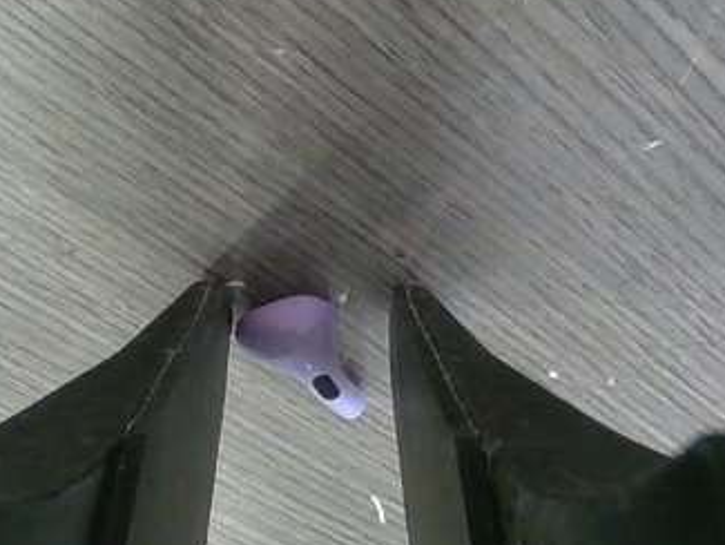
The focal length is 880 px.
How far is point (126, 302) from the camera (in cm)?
15.1
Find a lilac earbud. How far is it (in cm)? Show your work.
Location: (291, 333)
Edges: (294, 375), (339, 311)
Apparent span = √((339 − 294)² + (375 − 311)²) = 78 px
Physical span ≈ 1.4 cm
Depth = focal length × physical span / apparent span = 880 × 1.4 / 78 = 15.8 cm
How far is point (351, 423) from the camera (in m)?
0.17
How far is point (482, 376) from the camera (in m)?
0.10
